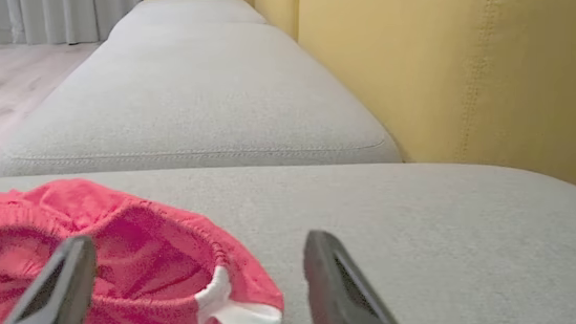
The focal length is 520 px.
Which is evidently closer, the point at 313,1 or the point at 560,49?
the point at 560,49

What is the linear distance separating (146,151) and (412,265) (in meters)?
0.405

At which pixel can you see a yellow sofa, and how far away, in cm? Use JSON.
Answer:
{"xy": [517, 0], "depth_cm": 60.7}

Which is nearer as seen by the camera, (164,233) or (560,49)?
(164,233)

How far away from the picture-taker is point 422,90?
724 mm

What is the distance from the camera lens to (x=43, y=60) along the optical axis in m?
2.919

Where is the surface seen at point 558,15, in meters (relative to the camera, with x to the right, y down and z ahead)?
(0.278, -0.152, 0.610)

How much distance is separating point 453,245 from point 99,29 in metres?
3.594

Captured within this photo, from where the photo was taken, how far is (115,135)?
660mm

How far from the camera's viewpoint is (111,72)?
2.978 ft

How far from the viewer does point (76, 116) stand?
0.696 meters

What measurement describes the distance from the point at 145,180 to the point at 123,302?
230 mm

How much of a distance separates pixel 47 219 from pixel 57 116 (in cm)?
50.7

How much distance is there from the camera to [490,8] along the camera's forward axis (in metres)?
0.620

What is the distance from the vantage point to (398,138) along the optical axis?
2.580 feet

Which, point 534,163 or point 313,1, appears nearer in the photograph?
point 534,163

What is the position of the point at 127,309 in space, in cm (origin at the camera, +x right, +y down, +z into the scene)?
(-7.7, 7.1, 23.6)

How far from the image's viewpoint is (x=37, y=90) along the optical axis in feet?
7.406
